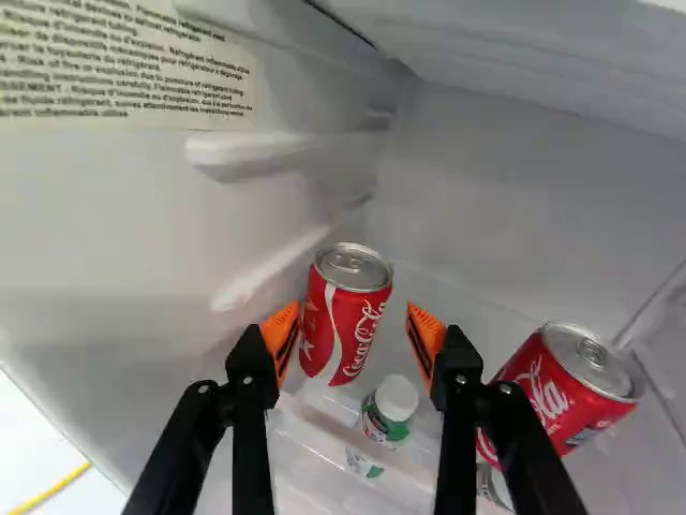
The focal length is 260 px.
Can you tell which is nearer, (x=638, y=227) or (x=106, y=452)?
(x=106, y=452)

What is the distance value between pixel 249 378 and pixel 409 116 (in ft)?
1.085

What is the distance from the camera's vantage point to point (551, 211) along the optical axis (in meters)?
0.305

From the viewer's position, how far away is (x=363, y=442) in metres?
0.171

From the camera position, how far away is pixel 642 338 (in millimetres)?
307

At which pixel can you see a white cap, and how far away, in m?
[396,398], 0.241 m

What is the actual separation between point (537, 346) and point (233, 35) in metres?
0.213

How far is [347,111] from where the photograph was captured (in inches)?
8.17

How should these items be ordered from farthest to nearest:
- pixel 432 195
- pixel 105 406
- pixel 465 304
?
pixel 465 304 → pixel 432 195 → pixel 105 406

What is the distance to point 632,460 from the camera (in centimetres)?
26.2

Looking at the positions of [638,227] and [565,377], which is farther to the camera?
[638,227]

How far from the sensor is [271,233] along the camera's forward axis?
174 millimetres

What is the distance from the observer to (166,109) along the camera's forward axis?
3.47 inches

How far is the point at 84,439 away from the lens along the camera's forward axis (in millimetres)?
108

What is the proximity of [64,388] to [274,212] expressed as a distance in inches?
4.98

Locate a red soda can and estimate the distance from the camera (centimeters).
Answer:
(346,310), 15.5 centimeters

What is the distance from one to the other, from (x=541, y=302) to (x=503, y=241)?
0.104 meters

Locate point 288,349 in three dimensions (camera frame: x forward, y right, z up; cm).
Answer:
(16.6, -4.3, -5.2)

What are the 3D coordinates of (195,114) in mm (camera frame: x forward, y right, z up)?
(98, -62, 61)
